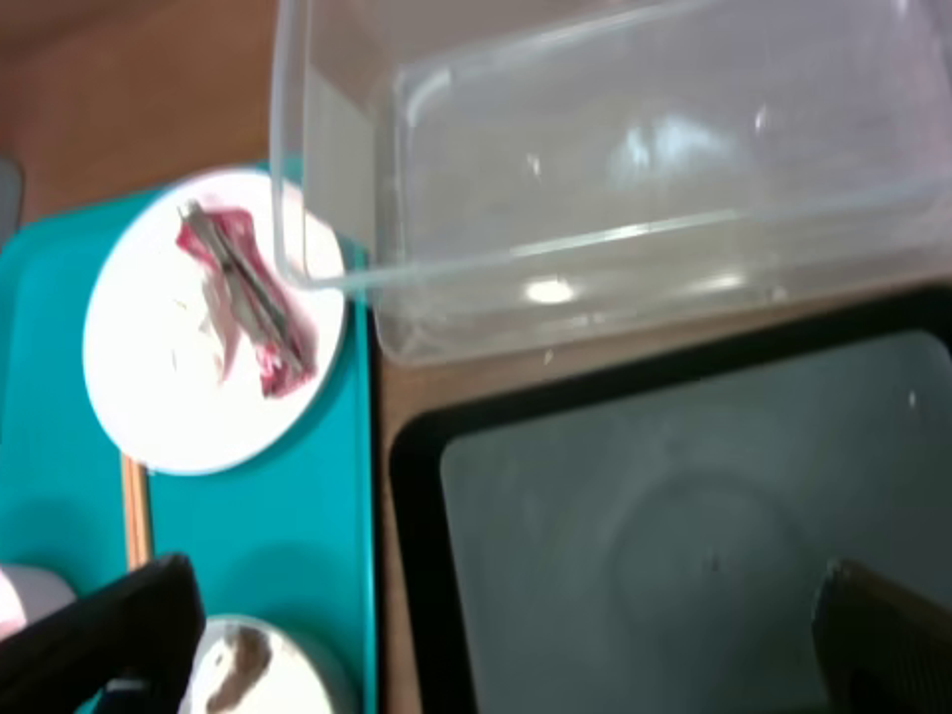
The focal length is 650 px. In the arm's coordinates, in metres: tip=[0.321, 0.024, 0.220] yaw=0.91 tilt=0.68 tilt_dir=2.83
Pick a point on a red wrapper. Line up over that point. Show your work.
Red wrapper: at (282, 377)
Going straight down, the gripper lands at: (633, 521)
Offset right in the image ≈ -0.197 m
Offset up in the image ≈ 0.077 m
Image right, in the arm's axes = (cos(yaw), sin(yaw)) = (cos(0.91), sin(0.91)) = (0.614, 0.790)
Image up, in the arm's axes = (-sin(yaw), cos(yaw)) = (-0.790, 0.614)
Move = offset right · image right + offset up · image up = -0.197 · (0.614, 0.790) + 0.077 · (-0.790, 0.614) = (-0.182, -0.108) m
Target = tip + move = (0.321, 0.024) + (-0.182, -0.108) = (0.139, -0.084) m
Distance to move = √((-0.182)² + (-0.108)²) = 0.212 m
Lined up before the move (within 0.02 m)? 0.212 ≥ 0.02, so no
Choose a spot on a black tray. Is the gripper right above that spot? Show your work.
Black tray: at (943, 314)
Going straight down, the gripper lands at: (633, 521)
Offset right in the image ≈ 0.137 m
Offset up in the image ≈ 0.089 m
Image right, in the arm's axes = (cos(yaw), sin(yaw)) = (cos(0.91), sin(0.91)) = (0.614, 0.790)
Image up, in the arm's axes = (-sin(yaw), cos(yaw)) = (-0.790, 0.614)
Move = offset right · image right + offset up · image up = 0.137 · (0.614, 0.790) + 0.089 · (-0.790, 0.614) = (0.014, 0.163) m
Target = tip + move = (0.321, 0.024) + (0.014, 0.163) = (0.335, 0.187) m
Distance to move = √(0.014² + 0.163²) = 0.164 m
Lined up (within 0.02 m)? 0.164 ≥ 0.02, so no
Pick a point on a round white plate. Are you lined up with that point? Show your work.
Round white plate: at (185, 429)
Going straight down, the gripper lands at: (633, 521)
Offset right in the image ≈ -0.262 m
Offset up in the image ≈ 0.048 m
Image right, in the arm's axes = (cos(yaw), sin(yaw)) = (cos(0.91), sin(0.91)) = (0.614, 0.790)
Image up, in the arm's axes = (-sin(yaw), cos(yaw)) = (-0.790, 0.614)
Move = offset right · image right + offset up · image up = -0.262 · (0.614, 0.790) + 0.048 · (-0.790, 0.614) = (-0.199, -0.178) m
Target = tip + move = (0.321, 0.024) + (-0.199, -0.178) = (0.122, -0.154) m
Distance to move = √((-0.199)² + (-0.178)²) = 0.267 m
Lined up (within 0.02 m)? 0.267 ≥ 0.02, so no
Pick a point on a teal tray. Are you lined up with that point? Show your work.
Teal tray: at (268, 522)
Going straight down, the gripper lands at: (633, 521)
Offset right in the image ≈ -0.205 m
Offset up in the image ≈ -0.005 m
Image right, in the arm's axes = (cos(yaw), sin(yaw)) = (cos(0.91), sin(0.91)) = (0.614, 0.790)
Image up, in the arm's axes = (-sin(yaw), cos(yaw)) = (-0.790, 0.614)
Move = offset right · image right + offset up · image up = -0.205 · (0.614, 0.790) + (-0.005) · (-0.790, 0.614) = (-0.122, -0.165) m
Target = tip + move = (0.321, 0.024) + (-0.122, -0.165) = (0.199, -0.141) m
Distance to move = √((-0.122)² + (-0.165)²) = 0.205 m
Lined up (within 0.02 m)? 0.205 ≥ 0.02, so no
